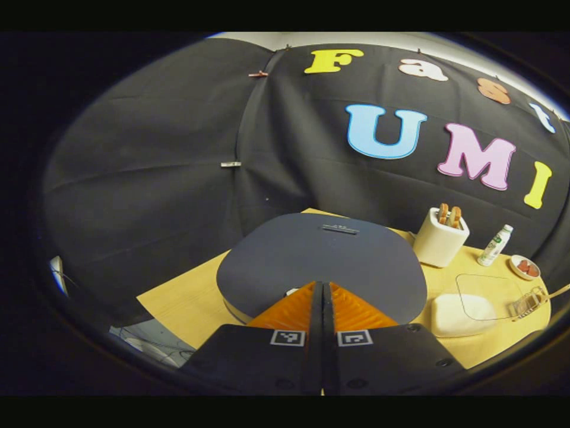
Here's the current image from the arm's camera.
lens-to-surface at x=402, y=149 distance (m): 0.624
lens-to-surface at x=426, y=127 distance (m): 0.528
lens-to-surface at x=250, y=127 distance (m): 0.908
lens-to-surface at x=249, y=174 distance (m): 1.041
lens-to-surface at x=279, y=200 distance (m): 1.032
lens-to-surface at x=167, y=149 distance (m): 0.693
depth reading for the surface at x=281, y=328 (m): 0.080
true distance the surface at x=167, y=149 to the surface at x=249, y=174 (m): 0.498
